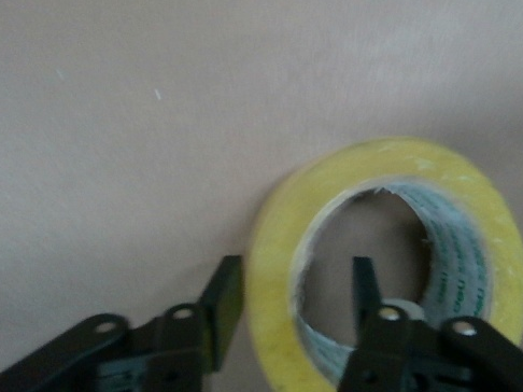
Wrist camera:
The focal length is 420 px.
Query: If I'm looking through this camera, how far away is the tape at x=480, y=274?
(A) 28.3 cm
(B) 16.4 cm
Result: (B)
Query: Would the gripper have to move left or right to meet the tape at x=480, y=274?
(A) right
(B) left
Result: (A)
